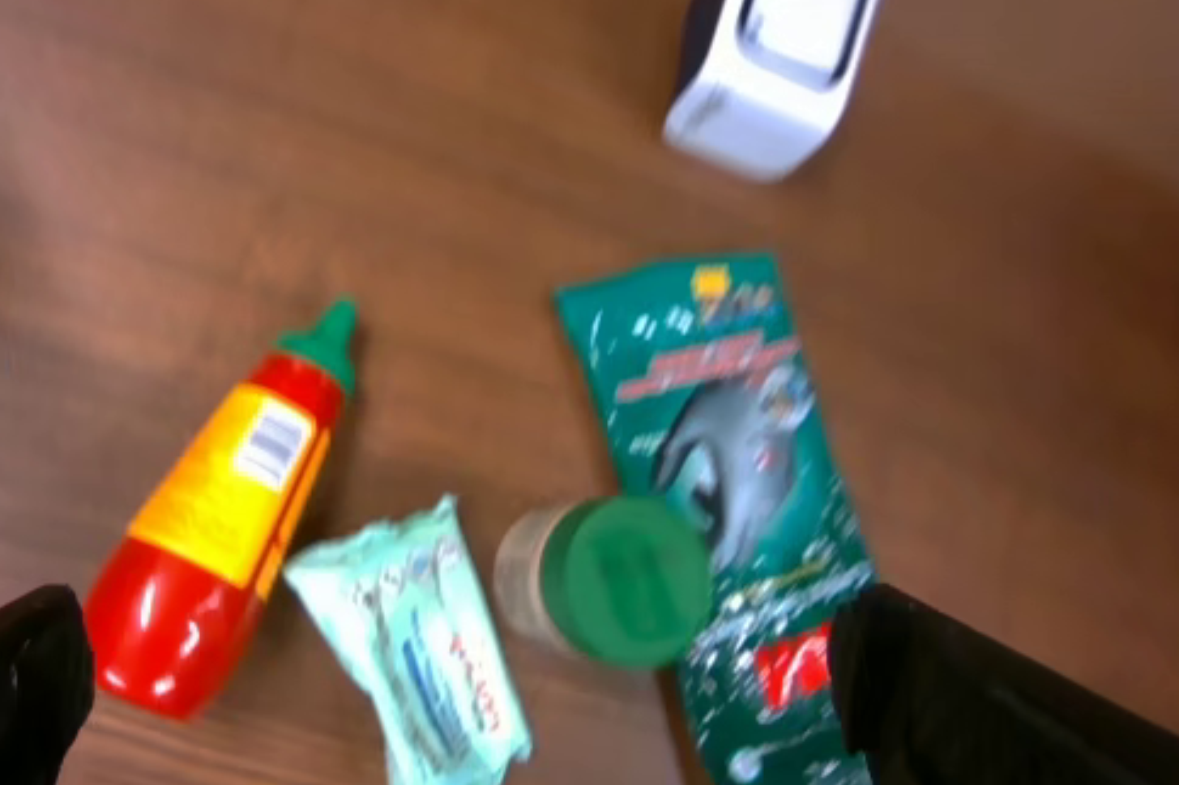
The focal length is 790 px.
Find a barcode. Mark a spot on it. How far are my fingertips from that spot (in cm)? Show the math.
Where the fingertips would meet: pixel (465, 631), depth ≈ 9.5 cm
Barcode: pixel (273, 445), depth ≈ 31.3 cm
Forward = object depth - fingertip depth = 31.3 - 9.5 = 21.8 cm
Right of the fingertips ≈ -7.8 cm
Down from the fingertips ≈ 0.3 cm
Distance = sqrt(forward^2 + right^2 + down^2) = sqrt(21.8^2 + (-7.8)^2 + 0.3^2) = 23.2 cm
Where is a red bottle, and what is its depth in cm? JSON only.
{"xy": [188, 579], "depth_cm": 28.0}
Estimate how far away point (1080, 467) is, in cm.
51.5
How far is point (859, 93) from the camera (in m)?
0.540
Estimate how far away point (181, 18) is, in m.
0.401
